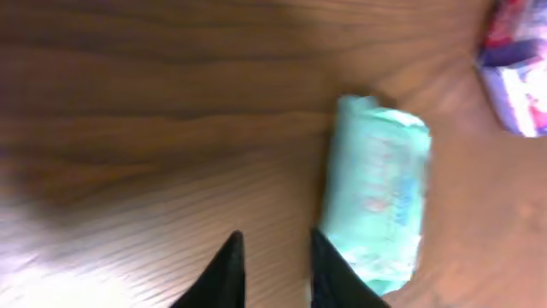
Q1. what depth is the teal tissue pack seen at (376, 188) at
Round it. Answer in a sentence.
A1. It's roughly 17 cm from the lens.

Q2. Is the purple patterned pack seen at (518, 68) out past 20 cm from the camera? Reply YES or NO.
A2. YES

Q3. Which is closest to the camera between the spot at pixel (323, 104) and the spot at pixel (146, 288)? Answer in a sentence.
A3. The spot at pixel (146, 288) is the nearer one.

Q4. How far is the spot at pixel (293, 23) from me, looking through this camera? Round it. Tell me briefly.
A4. Close to 16 cm.

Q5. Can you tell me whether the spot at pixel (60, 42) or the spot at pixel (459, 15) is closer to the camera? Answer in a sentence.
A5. That would be the spot at pixel (60, 42).

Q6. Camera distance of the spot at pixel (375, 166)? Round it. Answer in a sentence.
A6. I'd say 17 cm.

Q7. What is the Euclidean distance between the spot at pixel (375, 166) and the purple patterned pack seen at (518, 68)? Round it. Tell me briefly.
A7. Estimated: 23 cm.

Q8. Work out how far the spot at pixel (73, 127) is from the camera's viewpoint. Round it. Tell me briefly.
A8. 11 cm, roughly.

